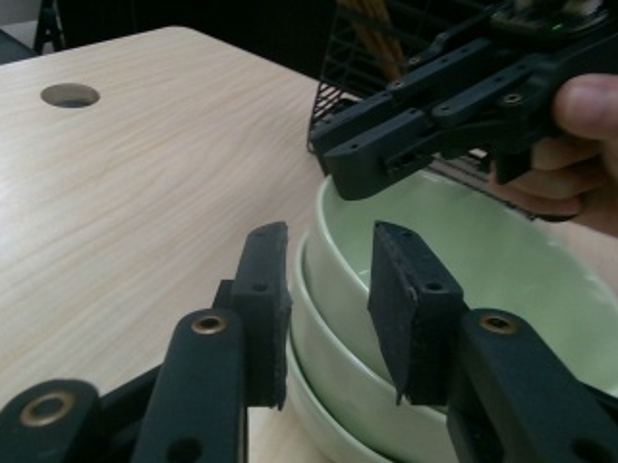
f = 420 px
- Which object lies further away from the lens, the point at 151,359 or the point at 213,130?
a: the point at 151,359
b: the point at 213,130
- b
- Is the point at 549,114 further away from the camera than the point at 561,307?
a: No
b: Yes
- a
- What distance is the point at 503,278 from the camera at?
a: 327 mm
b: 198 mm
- b
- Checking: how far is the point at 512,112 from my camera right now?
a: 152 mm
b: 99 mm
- a
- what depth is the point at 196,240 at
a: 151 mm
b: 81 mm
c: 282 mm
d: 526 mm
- c
